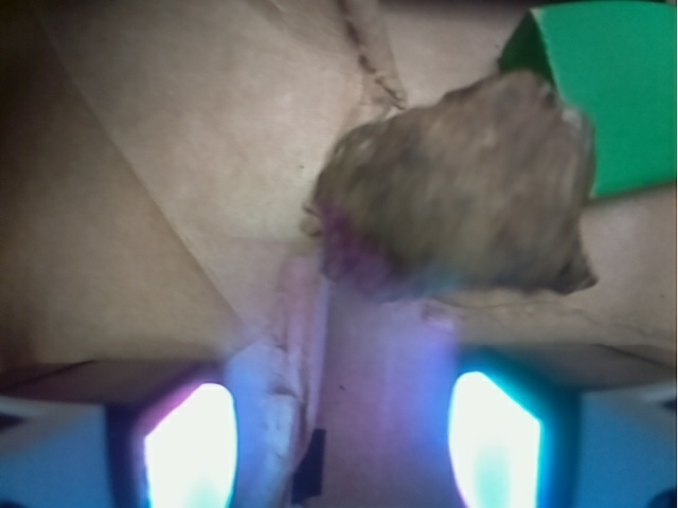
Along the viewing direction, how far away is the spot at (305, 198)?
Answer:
roughly 2.8 inches
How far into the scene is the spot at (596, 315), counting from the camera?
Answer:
roughly 2.6 inches
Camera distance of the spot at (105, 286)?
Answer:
roughly 2.8 inches
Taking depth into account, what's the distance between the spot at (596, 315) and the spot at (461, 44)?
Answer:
roughly 2.4 inches
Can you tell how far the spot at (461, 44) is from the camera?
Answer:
roughly 2.6 inches
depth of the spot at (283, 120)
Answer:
roughly 2.7 inches
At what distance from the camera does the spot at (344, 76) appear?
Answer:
roughly 2.7 inches
